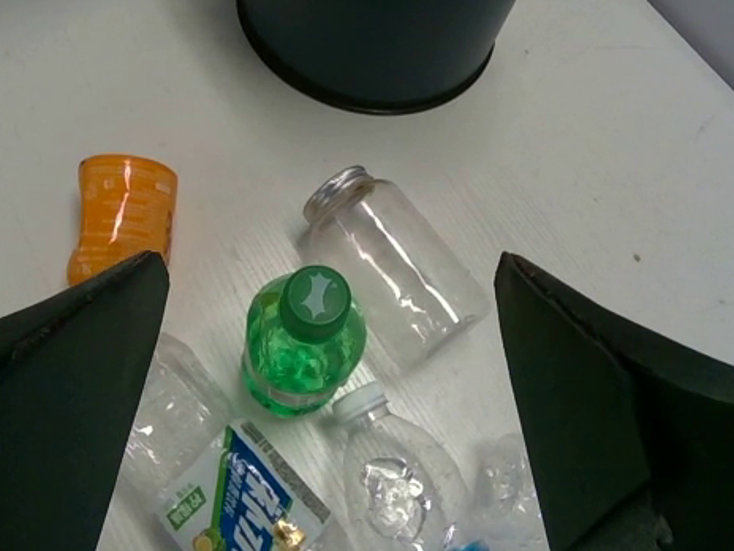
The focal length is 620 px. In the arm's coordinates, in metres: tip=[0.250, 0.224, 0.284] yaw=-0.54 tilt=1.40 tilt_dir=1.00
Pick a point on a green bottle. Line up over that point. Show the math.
Green bottle: at (304, 317)
Spot straight below the gripper: (271, 436)
Gap right in the image ≈ 0.004 m
Gap up in the image ≈ 0.025 m
Image right, in the arm's axes = (cos(yaw), sin(yaw)) = (cos(-0.54), sin(-0.54)) = (0.858, -0.514)
Image up, in the arm's axes = (-sin(yaw), cos(yaw)) = (0.514, 0.858)
Move = gap right * image right + gap up * image up = 0.004 * (0.858, -0.514) + 0.025 * (0.514, 0.858) = (0.016, 0.019) m
Target = tip + move = (0.250, 0.224) + (0.016, 0.019) = (0.266, 0.243) m
Distance to move = sqrt(0.016^2 + 0.019^2) = 0.025 m
Lined up before the move (within 0.02 m)? 0.025 >= 0.02, so no
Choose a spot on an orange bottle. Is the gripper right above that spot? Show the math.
Orange bottle: at (128, 190)
Spot straight below the gripper: (271, 436)
Gap right in the image ≈ -0.099 m
Gap up in the image ≈ 0.131 m
Image right, in the arm's axes = (cos(yaw), sin(yaw)) = (cos(-0.54), sin(-0.54)) = (0.858, -0.514)
Image up, in the arm's axes = (-sin(yaw), cos(yaw)) = (0.514, 0.858)
Move = gap right * image right + gap up * image up = -0.099 * (0.858, -0.514) + 0.131 * (0.514, 0.858) = (-0.018, 0.163) m
Target = tip + move = (0.250, 0.224) + (-0.018, 0.163) = (0.232, 0.387) m
Distance to move = sqrt((-0.018)^2 + 0.163^2) = 0.164 m
Lined up (within 0.02 m)? 0.164 >= 0.02, so no
